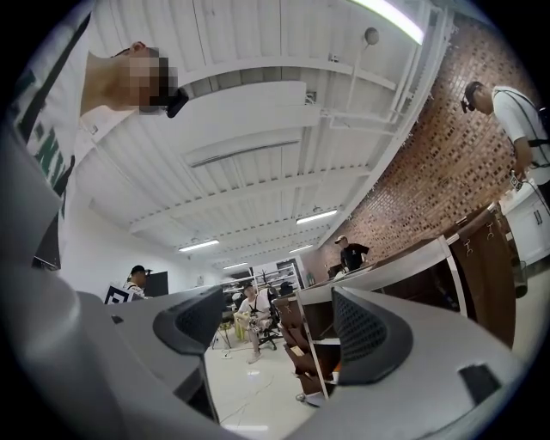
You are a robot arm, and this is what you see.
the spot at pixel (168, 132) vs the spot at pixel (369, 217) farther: the spot at pixel (369, 217)
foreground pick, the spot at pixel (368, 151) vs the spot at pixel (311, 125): the spot at pixel (311, 125)
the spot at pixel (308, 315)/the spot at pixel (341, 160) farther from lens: the spot at pixel (341, 160)
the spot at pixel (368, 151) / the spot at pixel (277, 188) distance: 7.0ft
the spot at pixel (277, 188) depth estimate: 7.7ft
